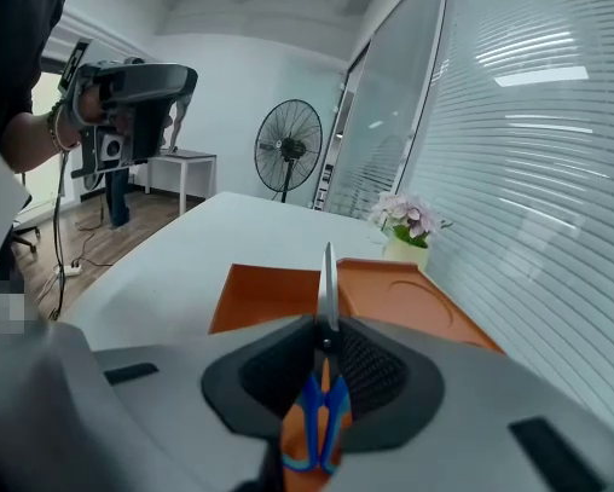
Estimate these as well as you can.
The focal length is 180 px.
Question: The surface at (445, 155) is how far from the camera? [cm]
Answer: 40cm

Question: I want to know how far the surface at (265, 94) is from the camera. [cm]
Answer: 184cm

Question: Need to know the nearer one: the surface at (181, 157) or the surface at (368, 226).
Answer: the surface at (368, 226)

